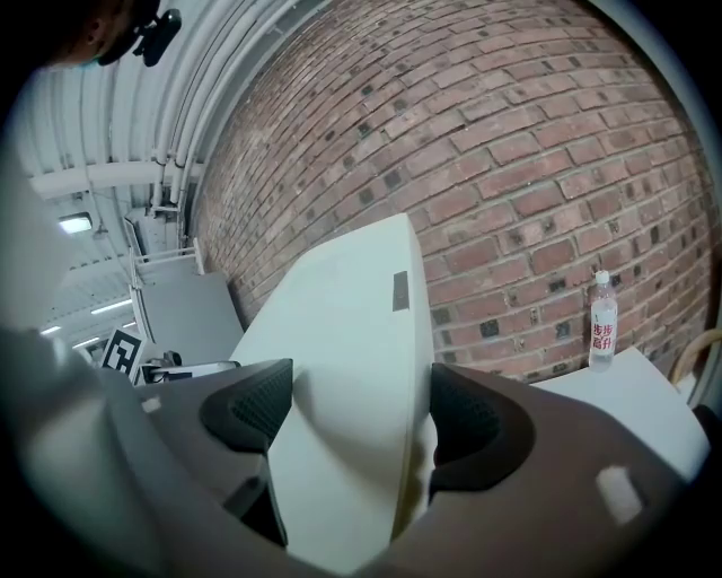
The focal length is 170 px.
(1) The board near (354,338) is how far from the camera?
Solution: Depth: 3.9 inches.
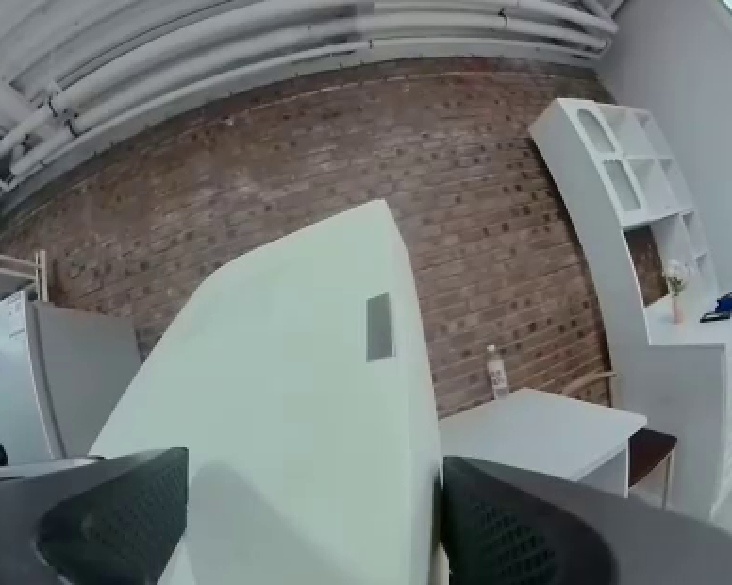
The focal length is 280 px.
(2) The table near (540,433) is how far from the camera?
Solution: Depth: 29.8 inches.
